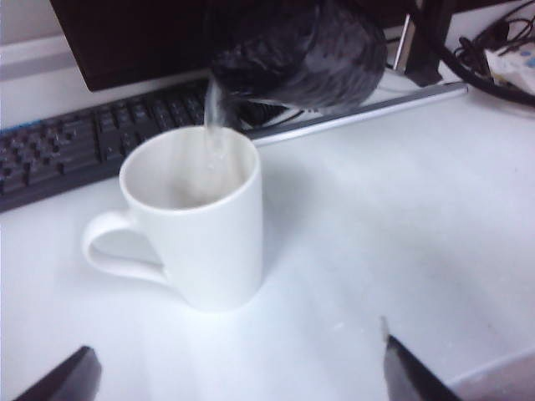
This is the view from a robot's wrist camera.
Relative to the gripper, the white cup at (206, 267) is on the left.
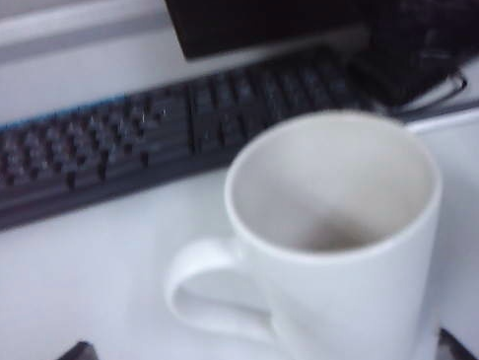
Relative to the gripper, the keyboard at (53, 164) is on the left.
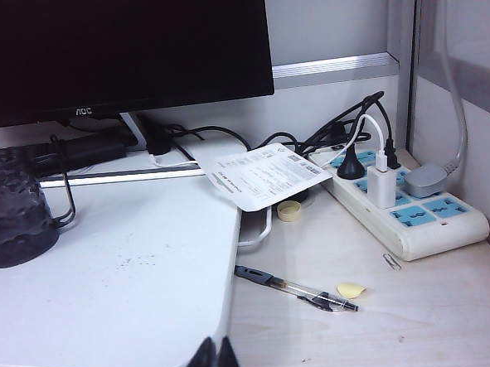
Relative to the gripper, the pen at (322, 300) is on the right.
